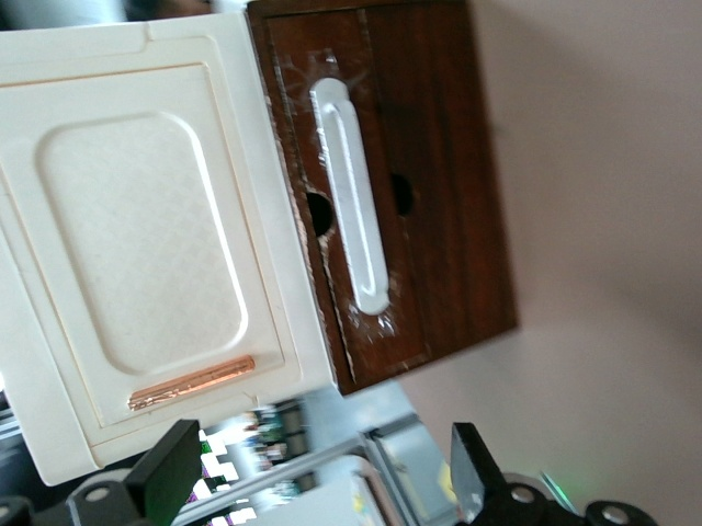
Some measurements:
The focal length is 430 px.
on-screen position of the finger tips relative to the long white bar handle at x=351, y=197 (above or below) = below
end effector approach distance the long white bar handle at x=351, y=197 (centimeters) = 22.6
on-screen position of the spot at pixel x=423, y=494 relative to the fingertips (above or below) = below
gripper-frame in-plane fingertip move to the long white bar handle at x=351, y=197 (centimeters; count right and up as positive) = [1.1, 7.9]
